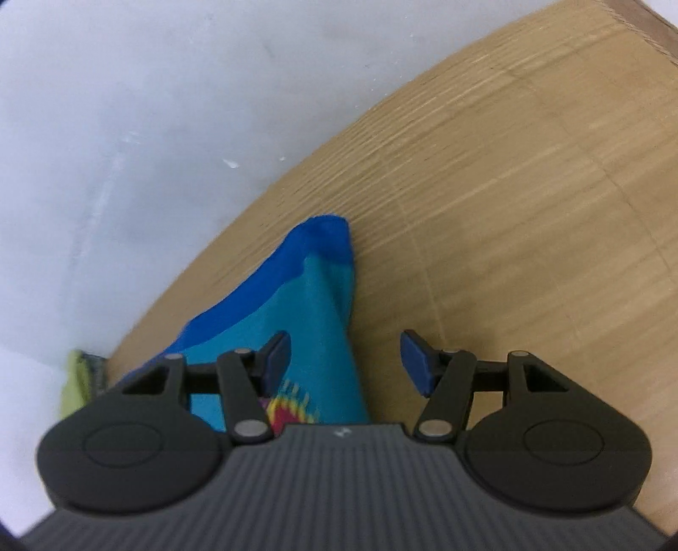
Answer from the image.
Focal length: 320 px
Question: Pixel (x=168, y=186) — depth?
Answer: about 28.8 centimetres

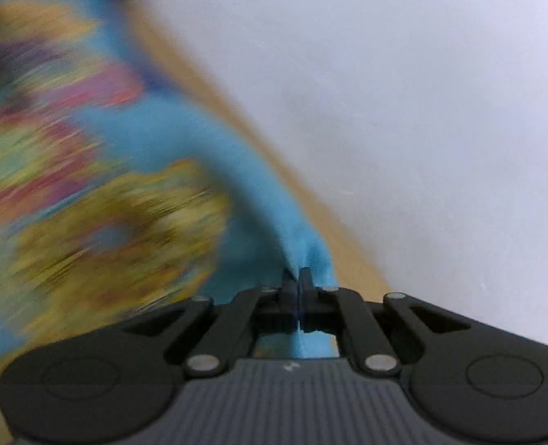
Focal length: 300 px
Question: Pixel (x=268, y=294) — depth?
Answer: about 10.7 centimetres

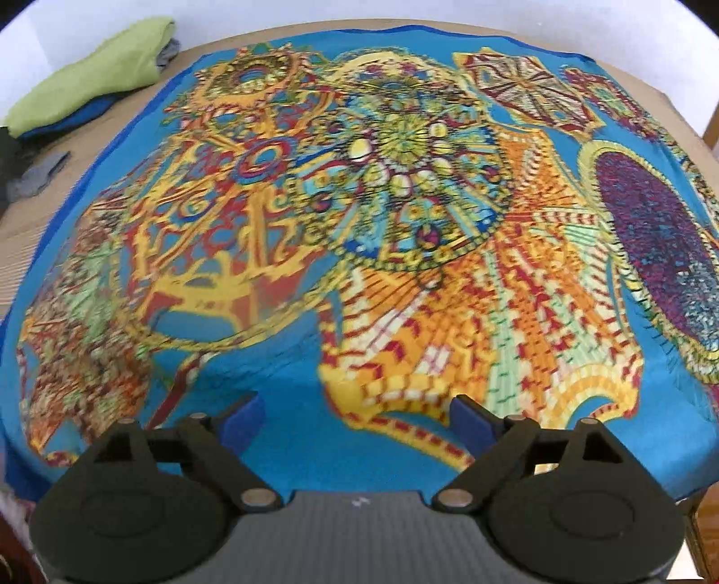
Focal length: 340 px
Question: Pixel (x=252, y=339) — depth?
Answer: about 18.6 centimetres

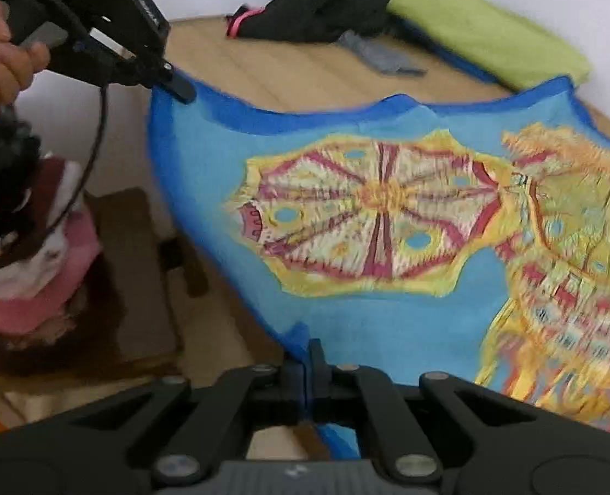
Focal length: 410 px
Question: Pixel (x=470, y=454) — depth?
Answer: about 6.1 centimetres

